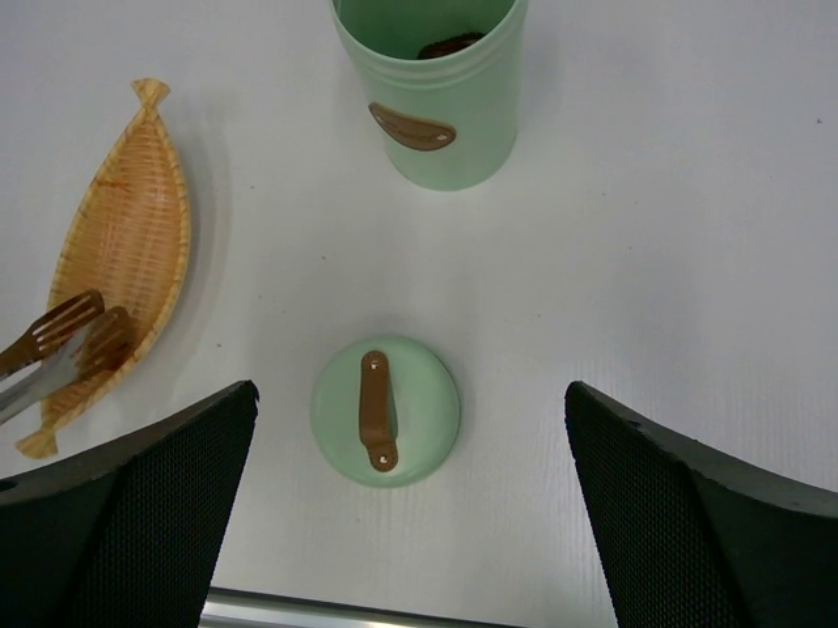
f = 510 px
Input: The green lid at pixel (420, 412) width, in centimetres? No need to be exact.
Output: 10 cm wide.
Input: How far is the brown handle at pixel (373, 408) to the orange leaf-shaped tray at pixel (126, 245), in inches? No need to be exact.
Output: 10 in or so.
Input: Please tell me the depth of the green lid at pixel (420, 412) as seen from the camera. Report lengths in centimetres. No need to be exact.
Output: It's roughly 35 cm from the lens.
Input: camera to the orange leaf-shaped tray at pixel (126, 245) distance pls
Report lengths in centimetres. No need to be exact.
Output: 42 cm from the camera.
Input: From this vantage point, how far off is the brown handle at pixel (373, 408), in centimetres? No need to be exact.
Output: It's 34 cm away.
